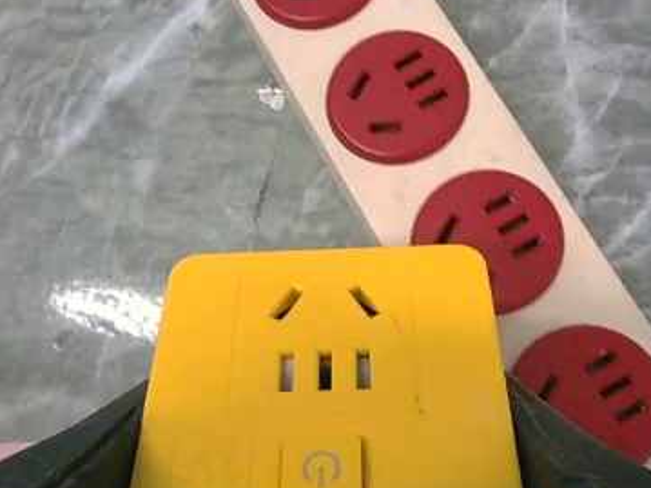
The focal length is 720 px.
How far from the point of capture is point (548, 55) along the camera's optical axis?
0.706 ft

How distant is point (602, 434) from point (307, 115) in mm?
108

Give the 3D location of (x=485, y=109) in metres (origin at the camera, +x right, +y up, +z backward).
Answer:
(0.041, 0.034, -0.182)

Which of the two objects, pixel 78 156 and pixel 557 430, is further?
pixel 78 156

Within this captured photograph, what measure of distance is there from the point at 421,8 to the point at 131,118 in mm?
98

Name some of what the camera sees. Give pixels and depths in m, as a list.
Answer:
- plug [325, 470]: 0.103 m

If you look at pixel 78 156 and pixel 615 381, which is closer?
pixel 615 381

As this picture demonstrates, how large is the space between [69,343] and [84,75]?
87 mm

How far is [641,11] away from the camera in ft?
0.702

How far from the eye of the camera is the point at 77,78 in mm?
239

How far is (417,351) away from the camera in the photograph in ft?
0.381

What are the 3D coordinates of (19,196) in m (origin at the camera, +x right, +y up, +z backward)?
(-0.097, 0.015, -0.232)

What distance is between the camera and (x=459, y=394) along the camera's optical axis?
0.111 m

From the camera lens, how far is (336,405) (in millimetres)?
112

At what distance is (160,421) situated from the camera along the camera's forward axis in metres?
0.113

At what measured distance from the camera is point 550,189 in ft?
0.571

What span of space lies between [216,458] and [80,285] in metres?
0.128
